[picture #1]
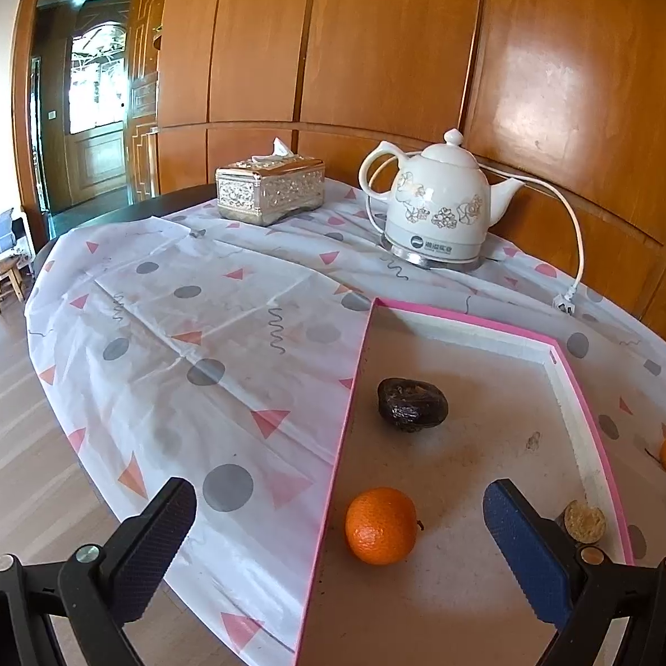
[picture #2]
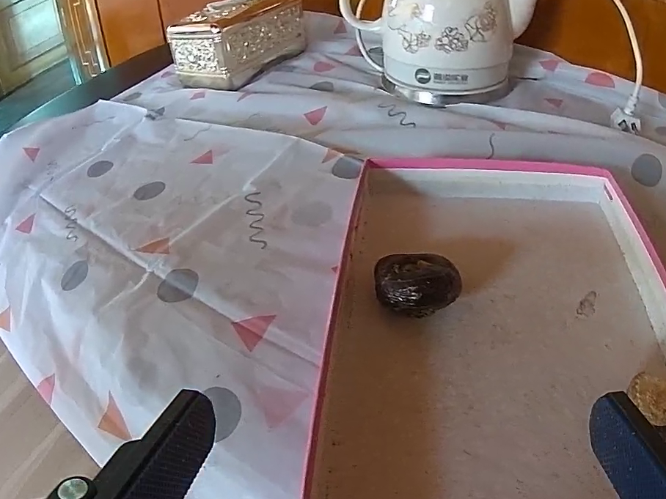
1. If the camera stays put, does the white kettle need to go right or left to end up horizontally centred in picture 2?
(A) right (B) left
B
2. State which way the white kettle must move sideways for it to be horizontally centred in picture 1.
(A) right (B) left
B
